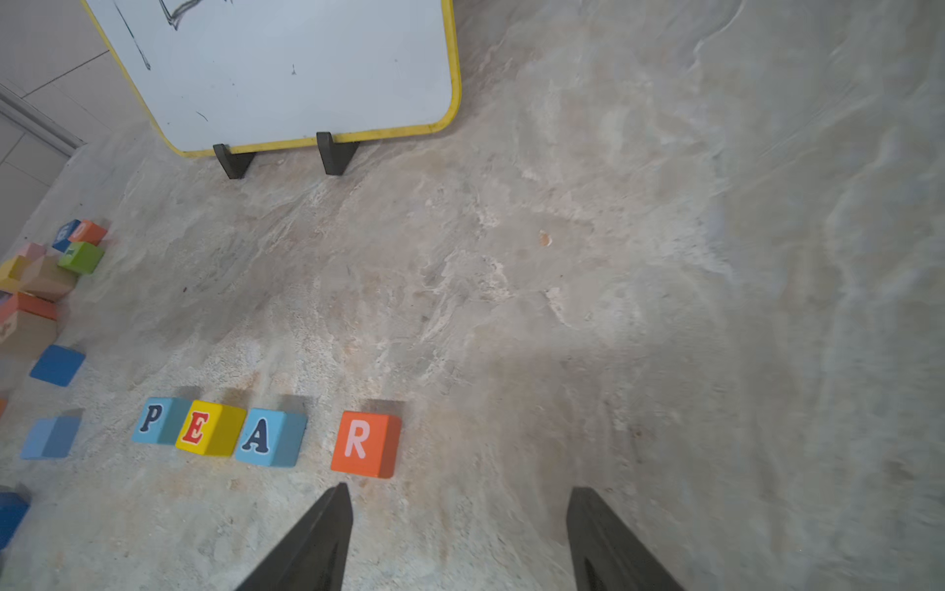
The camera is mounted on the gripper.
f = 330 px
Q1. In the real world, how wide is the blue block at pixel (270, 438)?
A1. 3.5 centimetres

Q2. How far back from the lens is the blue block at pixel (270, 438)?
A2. 19.5 centimetres

